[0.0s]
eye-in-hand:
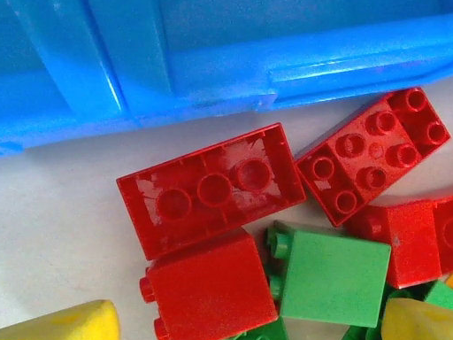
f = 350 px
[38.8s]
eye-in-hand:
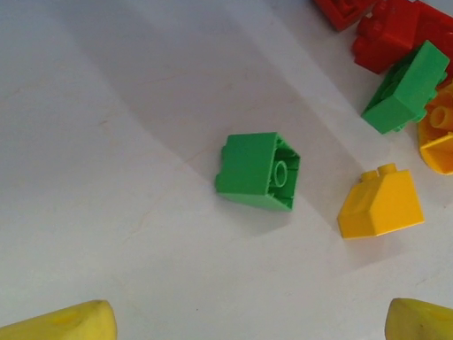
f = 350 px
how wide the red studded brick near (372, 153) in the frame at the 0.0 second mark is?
0.032 metres

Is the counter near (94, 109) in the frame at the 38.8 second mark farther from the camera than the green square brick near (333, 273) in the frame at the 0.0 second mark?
yes

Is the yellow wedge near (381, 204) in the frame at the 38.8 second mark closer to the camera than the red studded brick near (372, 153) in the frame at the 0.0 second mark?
no

